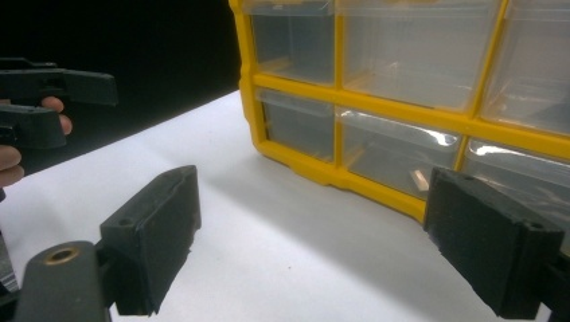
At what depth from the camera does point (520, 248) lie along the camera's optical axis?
0.066m

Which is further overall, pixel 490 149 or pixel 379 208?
pixel 379 208

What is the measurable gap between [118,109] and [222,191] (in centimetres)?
27.4

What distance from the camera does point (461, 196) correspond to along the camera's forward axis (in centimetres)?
8.3

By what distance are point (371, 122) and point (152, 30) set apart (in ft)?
1.371

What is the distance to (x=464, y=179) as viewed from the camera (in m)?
0.089

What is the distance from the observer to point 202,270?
10.68 inches

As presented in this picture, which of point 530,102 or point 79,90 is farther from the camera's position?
point 79,90

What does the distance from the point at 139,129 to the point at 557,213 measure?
57.1 cm

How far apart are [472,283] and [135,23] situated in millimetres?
551

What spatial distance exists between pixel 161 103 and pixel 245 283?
41.1cm

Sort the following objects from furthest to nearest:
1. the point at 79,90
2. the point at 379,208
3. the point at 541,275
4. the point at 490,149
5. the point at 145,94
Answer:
the point at 145,94, the point at 379,208, the point at 79,90, the point at 490,149, the point at 541,275

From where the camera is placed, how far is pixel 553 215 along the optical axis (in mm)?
213

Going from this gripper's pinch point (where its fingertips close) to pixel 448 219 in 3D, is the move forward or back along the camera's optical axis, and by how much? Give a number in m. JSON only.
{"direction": "back", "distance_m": 0.023}

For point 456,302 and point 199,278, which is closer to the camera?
point 456,302

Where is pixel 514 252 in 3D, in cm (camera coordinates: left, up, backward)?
(-5.3, -2.1, -6.7)

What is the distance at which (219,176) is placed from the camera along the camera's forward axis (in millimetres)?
394

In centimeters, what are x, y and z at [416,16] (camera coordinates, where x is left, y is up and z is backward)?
(-9.5, 10.4, -21.0)

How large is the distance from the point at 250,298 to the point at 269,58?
254mm

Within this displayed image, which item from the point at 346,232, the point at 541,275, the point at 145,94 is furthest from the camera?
the point at 145,94

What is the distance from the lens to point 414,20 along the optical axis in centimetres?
22.1

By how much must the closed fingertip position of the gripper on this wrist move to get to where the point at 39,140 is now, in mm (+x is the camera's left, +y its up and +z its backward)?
(154, 19, -60)

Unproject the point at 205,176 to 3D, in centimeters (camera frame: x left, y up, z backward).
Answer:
(10.8, -2.1, -39.7)

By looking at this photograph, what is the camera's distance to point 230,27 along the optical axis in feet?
1.953

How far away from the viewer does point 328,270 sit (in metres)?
0.259

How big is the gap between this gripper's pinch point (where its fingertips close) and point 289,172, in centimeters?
27.5

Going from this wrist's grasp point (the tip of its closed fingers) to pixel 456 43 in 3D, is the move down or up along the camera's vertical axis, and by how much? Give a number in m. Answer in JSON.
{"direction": "up", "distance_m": 0.091}
